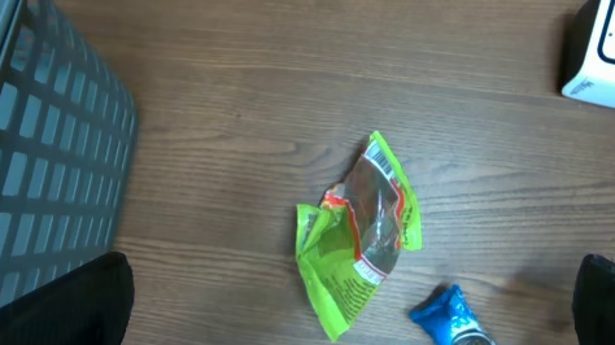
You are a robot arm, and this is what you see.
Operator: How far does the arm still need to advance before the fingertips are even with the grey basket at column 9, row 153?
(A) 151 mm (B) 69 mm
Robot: A
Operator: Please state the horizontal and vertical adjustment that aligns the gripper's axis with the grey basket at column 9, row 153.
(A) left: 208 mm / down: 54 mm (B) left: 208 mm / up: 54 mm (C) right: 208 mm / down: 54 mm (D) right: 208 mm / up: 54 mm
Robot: A
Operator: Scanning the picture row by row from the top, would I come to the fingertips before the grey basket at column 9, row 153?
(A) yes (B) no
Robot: B
